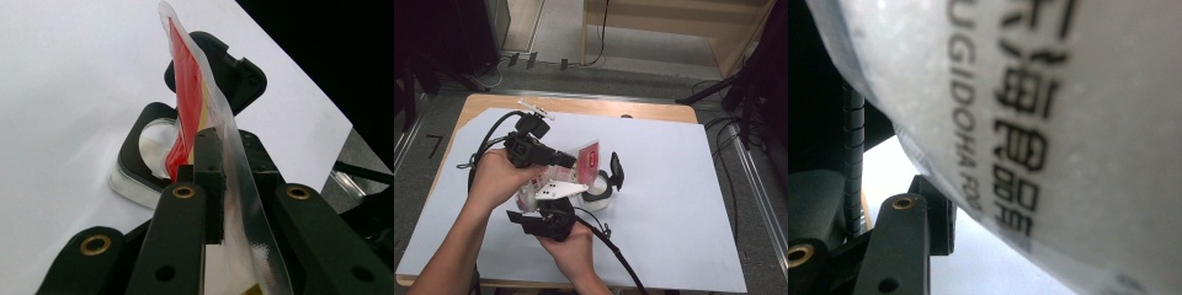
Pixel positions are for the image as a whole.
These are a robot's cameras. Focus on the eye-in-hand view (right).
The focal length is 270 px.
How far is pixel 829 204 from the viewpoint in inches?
7.13

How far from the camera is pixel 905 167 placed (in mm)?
312

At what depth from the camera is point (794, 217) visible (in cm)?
17.1

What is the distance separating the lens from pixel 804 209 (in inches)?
6.94

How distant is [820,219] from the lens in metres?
0.17
